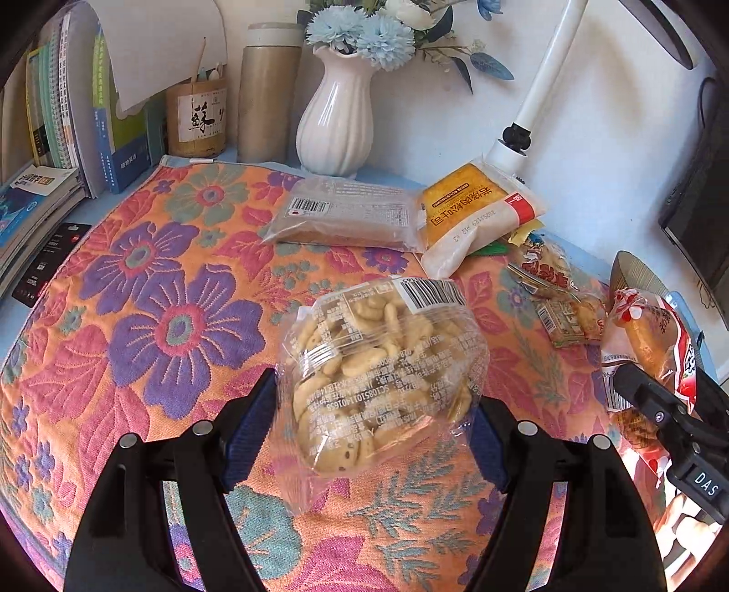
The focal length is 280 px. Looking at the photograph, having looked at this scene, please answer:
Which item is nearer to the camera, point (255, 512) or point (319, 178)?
point (255, 512)

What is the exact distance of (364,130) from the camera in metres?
0.274

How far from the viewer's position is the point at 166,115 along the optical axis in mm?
247

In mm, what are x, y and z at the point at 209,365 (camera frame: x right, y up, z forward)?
(-92, -39, 145)

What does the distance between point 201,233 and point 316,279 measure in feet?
0.384

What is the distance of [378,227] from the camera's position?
0.703 ft

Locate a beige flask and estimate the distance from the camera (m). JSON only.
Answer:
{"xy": [269, 91], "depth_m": 0.237}

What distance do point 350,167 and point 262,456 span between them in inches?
11.86

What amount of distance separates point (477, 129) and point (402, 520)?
43.0 centimetres

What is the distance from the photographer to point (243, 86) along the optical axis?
22.7 centimetres

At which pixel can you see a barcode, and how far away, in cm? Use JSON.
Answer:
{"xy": [310, 206], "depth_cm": 22.3}

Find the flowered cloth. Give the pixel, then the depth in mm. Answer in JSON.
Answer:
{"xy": [150, 328], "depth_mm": 148}

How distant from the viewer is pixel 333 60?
0.669 feet

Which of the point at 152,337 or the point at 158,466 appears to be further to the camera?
the point at 152,337

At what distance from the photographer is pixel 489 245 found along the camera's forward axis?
0.826 ft

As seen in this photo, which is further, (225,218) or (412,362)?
(225,218)

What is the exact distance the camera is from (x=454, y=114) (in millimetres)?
308

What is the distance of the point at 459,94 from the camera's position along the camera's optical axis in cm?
28.3

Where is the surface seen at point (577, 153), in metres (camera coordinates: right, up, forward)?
(0.329, 0.226, 0.297)

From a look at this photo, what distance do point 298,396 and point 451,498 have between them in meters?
0.114
